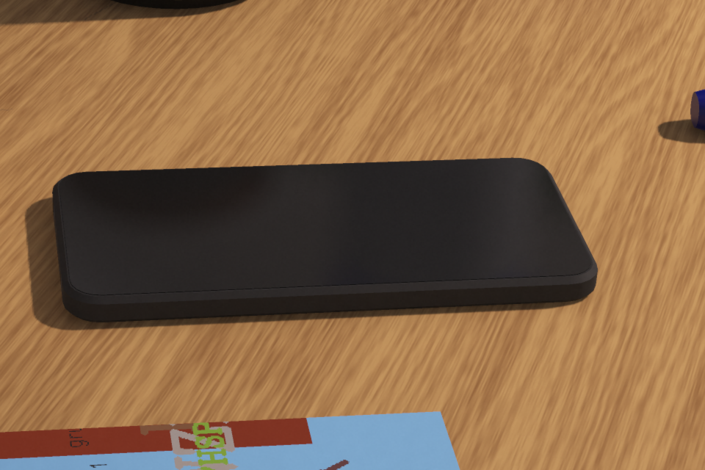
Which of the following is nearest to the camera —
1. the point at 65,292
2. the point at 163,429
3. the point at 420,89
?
the point at 163,429

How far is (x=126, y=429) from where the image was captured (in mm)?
508

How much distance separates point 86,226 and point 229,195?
0.142 feet

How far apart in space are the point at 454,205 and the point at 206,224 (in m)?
0.071

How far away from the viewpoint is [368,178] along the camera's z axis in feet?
2.080

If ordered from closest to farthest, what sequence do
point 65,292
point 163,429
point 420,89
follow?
point 163,429 < point 65,292 < point 420,89

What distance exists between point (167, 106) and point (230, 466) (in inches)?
8.22

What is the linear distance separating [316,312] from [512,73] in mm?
163

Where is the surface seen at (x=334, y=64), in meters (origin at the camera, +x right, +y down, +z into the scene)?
(-0.006, -0.055, 0.716)

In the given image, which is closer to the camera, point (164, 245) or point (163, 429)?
point (163, 429)

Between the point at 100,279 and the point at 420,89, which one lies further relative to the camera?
the point at 420,89

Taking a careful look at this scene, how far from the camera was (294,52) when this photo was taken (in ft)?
2.367

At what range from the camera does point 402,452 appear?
50.7 cm

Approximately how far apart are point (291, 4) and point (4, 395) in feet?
0.816

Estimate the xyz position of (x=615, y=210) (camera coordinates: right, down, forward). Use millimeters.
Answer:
(76, -7, 643)

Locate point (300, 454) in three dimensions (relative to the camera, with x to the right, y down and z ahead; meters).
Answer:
(-0.012, 0.050, 0.504)

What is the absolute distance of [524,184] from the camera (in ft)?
2.086

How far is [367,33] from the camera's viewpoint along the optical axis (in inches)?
29.02

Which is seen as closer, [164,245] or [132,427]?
[132,427]

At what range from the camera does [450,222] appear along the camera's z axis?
2.016 feet

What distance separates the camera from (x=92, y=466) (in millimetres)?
495

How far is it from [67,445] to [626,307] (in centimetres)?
17.1

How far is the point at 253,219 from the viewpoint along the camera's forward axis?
610 mm
